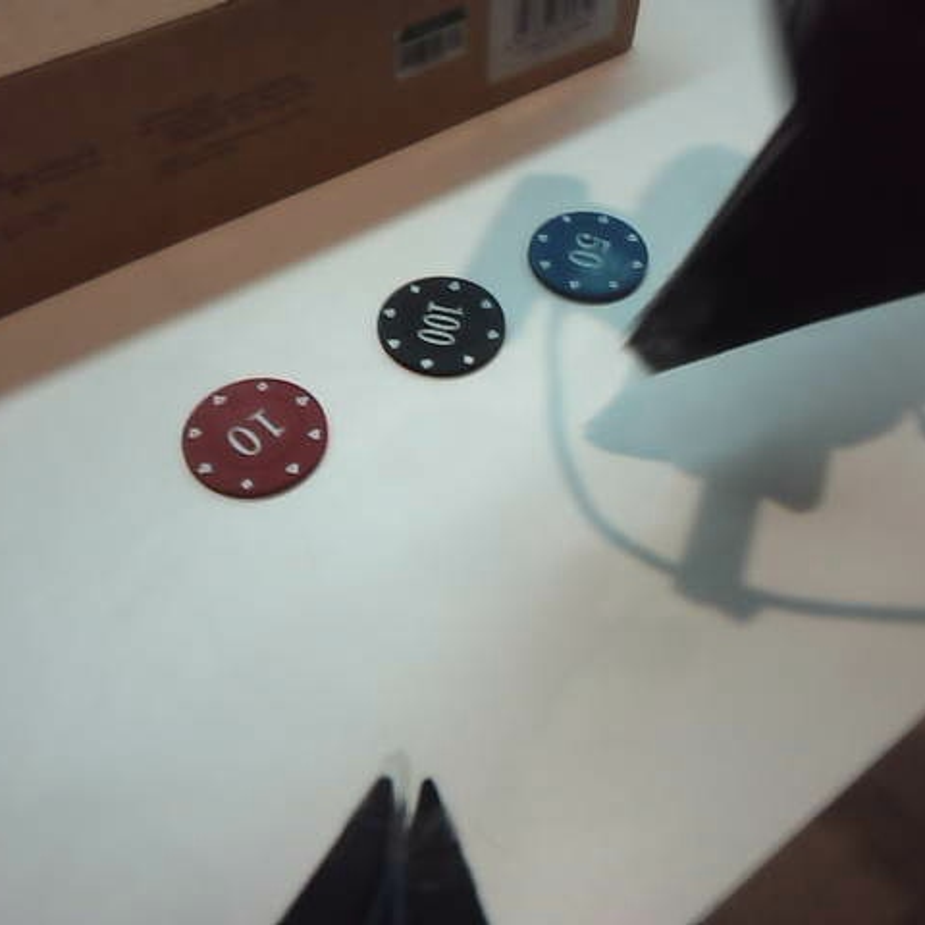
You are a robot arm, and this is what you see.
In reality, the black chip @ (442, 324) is 4 cm wide.
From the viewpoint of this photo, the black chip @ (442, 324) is 26 cm away.
